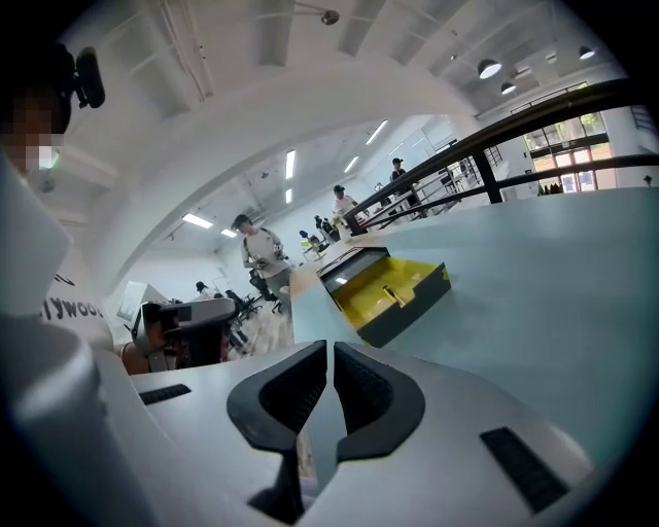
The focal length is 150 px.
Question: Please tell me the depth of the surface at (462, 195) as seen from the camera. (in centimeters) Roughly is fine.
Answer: 60 centimeters

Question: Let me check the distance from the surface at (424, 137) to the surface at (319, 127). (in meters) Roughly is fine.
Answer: 4.13 meters

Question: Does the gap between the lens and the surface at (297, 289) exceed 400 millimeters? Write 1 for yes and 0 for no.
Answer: 1

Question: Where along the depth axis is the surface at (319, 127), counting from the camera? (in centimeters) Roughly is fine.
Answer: 159 centimeters

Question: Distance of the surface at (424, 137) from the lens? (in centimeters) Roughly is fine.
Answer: 348 centimeters

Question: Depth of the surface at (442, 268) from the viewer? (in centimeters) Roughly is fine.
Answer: 23 centimeters

